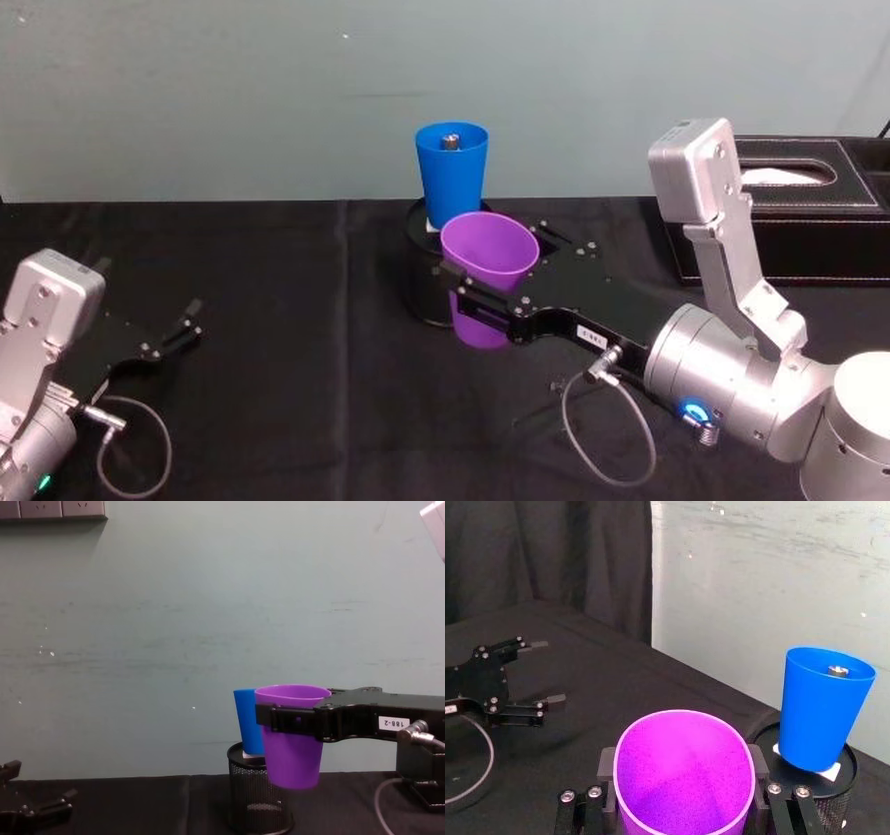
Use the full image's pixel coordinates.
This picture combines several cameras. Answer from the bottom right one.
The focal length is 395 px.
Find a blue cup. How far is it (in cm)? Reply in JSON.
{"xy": [821, 708], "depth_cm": 27.4}
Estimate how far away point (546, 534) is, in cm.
85.1
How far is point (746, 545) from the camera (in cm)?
82.1
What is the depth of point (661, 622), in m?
1.10
